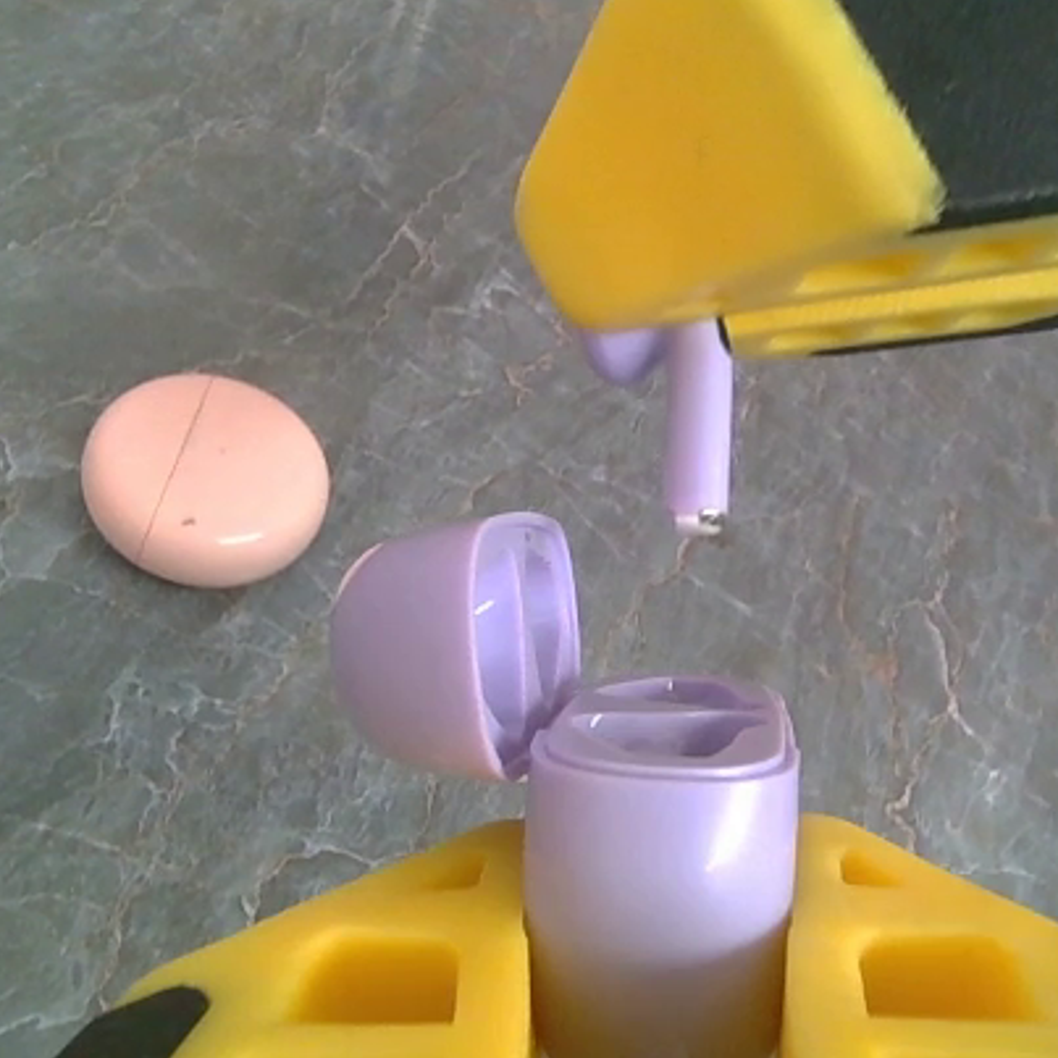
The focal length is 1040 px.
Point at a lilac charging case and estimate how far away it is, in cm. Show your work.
Location: (660, 849)
Edges: (460, 527), (767, 1055)
Apparent size = sqrt((767 - 460)**2 + (1055 - 527)**2) = 611 px
Real size ~ 4.3 cm
Distance from the camera = focal length * real size / apparent size = 1040 * 4.3 / 611 = 7.3 cm
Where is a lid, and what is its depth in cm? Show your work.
Location: (455, 620)
Edges: (455, 526), (455, 773)
Apparent size = 773 - 526 = 247 px
Real size ~ 1.8 cm
Distance from the camera = focal length * real size / apparent size = 1040 * 1.8 / 247 = 7.6 cm
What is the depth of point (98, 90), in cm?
28.4
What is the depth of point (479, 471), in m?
0.275
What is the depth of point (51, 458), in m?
0.219
